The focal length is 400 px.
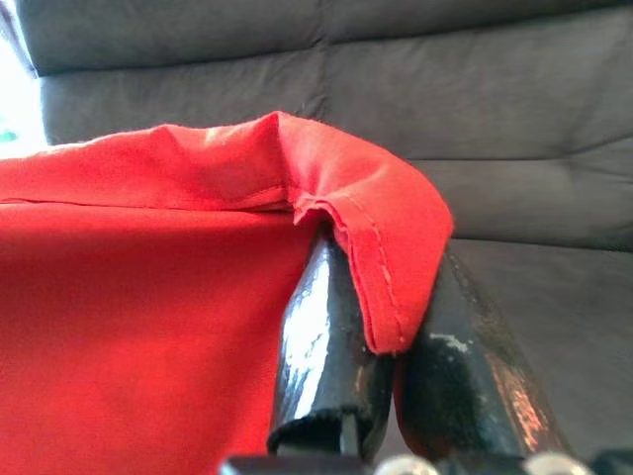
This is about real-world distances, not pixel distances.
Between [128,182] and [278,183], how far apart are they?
0.122 feet

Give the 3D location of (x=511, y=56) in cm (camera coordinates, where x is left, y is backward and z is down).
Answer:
(-27.0, -55.6, -24.7)

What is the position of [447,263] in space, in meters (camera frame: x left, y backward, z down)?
(-0.021, -0.064, 0.005)

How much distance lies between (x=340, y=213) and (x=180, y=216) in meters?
0.050

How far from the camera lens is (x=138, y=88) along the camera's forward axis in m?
0.789

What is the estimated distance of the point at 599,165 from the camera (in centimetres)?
54.8

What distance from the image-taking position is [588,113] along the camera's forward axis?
0.537 meters

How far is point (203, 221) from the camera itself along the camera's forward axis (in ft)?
0.311

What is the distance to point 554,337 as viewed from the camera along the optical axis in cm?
42.3

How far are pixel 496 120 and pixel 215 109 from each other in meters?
0.477

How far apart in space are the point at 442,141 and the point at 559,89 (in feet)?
0.535

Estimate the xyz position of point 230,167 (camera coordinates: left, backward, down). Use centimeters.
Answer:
(2.0, -9.1, -1.5)

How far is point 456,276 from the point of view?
62 millimetres

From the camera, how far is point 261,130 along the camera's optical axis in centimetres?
8.5

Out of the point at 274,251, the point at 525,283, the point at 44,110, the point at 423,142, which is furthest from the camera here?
the point at 44,110

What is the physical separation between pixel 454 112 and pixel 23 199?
0.591 meters

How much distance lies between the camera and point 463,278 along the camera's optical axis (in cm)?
6.2

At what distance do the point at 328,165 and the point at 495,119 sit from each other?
57.9 cm

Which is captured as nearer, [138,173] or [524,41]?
[138,173]

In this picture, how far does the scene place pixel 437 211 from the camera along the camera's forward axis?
68mm

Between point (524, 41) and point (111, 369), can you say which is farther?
point (524, 41)

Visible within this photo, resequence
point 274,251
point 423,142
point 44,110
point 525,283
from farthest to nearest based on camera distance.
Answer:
1. point 44,110
2. point 423,142
3. point 525,283
4. point 274,251
